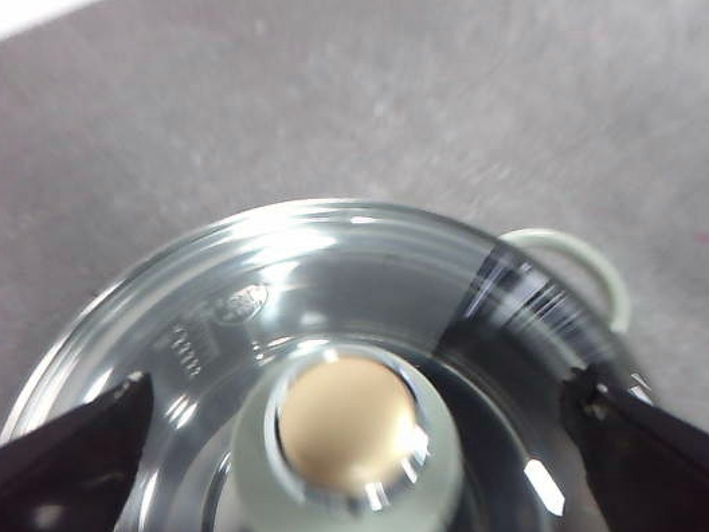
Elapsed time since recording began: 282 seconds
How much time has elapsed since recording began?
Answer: 282 seconds have elapsed since recording began.
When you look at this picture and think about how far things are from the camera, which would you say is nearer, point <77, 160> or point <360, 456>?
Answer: Point <360, 456>.
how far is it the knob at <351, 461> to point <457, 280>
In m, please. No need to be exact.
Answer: About 0.14 m.
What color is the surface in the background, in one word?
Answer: Gray
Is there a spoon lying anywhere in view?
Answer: No, there is no spoon in view.
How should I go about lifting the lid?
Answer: Grip the round knob in the middle firmly and lift straight up, keeping the glass level.
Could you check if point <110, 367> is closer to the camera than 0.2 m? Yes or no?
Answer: No.
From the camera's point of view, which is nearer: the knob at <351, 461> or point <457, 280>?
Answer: The knob at <351, 461>.
